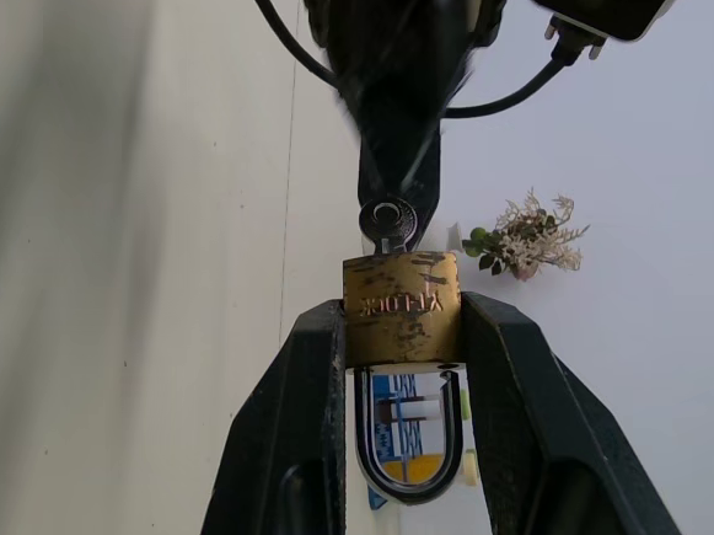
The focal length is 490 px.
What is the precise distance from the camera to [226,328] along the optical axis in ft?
0.99

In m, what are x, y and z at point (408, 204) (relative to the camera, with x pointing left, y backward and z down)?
(-0.012, -0.112, -0.014)

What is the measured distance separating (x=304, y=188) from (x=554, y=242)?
0.40 meters

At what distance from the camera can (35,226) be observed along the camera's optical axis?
17.6 centimetres

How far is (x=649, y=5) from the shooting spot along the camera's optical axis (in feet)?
0.45

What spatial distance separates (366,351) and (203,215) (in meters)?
0.23

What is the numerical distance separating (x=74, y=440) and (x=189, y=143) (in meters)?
0.18

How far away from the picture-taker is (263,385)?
70 millimetres

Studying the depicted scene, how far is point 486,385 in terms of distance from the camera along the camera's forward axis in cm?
8.0

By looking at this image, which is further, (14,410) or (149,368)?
(149,368)

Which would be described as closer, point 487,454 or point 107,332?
point 487,454

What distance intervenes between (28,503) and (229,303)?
163 mm

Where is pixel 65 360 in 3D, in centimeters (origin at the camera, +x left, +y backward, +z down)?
(11.0, -18.1, 3.6)

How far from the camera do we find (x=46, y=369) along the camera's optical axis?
172 mm

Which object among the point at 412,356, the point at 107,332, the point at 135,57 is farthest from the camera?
the point at 135,57

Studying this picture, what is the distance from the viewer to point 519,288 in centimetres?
71.2

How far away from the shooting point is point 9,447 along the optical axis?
155mm

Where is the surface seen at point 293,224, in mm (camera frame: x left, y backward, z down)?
(57, -438, -39)

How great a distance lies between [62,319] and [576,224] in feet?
2.26

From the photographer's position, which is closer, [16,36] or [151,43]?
[16,36]

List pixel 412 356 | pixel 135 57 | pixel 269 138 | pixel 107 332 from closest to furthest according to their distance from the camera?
pixel 412 356 → pixel 107 332 → pixel 135 57 → pixel 269 138

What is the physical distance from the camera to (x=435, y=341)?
9.3 cm

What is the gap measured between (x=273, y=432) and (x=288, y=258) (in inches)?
14.13
